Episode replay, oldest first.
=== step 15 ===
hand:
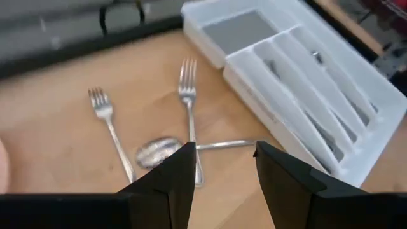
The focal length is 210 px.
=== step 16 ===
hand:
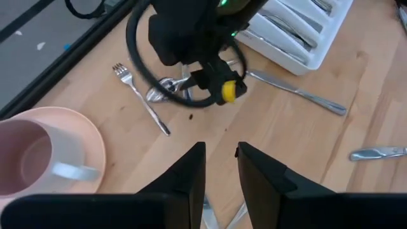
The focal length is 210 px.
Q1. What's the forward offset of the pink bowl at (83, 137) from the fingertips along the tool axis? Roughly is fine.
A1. Looks like 20 cm.

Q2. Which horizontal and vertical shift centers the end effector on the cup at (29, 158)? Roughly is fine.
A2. 28 cm to the left and 11 cm down, roughly.

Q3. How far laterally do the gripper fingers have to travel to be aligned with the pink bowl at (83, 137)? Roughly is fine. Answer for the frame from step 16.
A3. About 21 cm to the left, I think.

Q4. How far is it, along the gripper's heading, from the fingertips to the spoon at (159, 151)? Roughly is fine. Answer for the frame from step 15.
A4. Roughly 14 cm.

